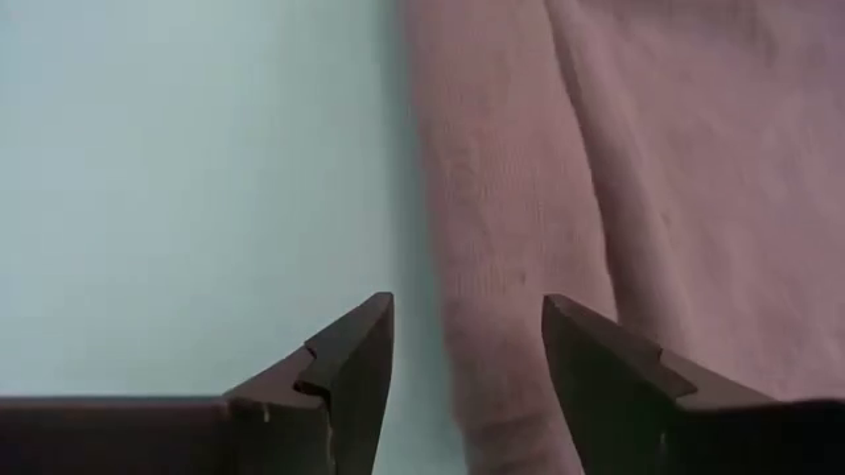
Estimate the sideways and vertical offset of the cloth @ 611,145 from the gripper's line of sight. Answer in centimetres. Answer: Right 6.1 cm / up 3.2 cm
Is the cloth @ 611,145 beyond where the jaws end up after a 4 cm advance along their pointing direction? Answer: Yes
